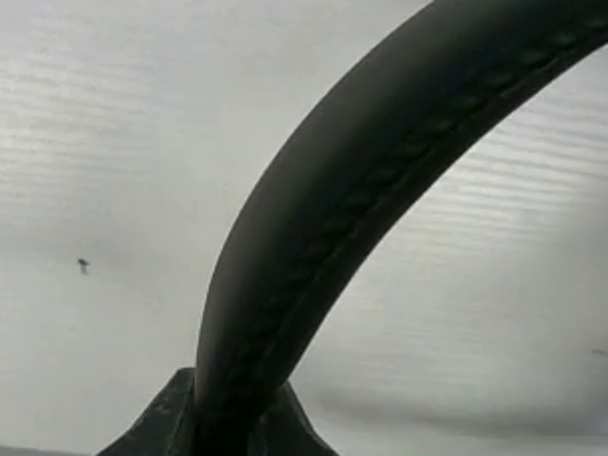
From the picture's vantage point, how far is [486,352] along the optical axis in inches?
8.96

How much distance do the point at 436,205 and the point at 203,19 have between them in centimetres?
7.6

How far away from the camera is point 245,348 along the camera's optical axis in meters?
0.098

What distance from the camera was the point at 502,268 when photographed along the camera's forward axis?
0.219 m

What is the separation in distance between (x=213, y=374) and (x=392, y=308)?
4.93 inches

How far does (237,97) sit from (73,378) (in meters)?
0.095

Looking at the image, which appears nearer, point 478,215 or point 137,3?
point 137,3

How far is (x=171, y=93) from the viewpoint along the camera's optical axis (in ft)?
0.648

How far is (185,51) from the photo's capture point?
0.638 ft

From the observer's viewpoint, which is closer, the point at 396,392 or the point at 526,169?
the point at 526,169

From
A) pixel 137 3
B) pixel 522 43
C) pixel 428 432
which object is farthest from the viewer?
pixel 428 432

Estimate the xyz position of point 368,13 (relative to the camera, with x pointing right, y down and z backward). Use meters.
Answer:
(0.015, -0.051, -0.194)

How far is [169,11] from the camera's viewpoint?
0.627ft

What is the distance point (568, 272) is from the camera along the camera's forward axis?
8.67 inches

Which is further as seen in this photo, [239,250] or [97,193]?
[97,193]

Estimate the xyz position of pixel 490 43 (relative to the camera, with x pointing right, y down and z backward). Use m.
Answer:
(0.020, -0.020, -0.089)

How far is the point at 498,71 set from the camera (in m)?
0.089

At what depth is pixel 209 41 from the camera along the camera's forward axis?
19.4 cm

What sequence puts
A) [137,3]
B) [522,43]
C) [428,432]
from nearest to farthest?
[522,43], [137,3], [428,432]

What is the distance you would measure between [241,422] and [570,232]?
0.463 ft

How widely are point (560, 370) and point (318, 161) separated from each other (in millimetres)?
162

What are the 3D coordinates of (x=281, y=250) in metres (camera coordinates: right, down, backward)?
(-0.003, 0.003, -0.094)
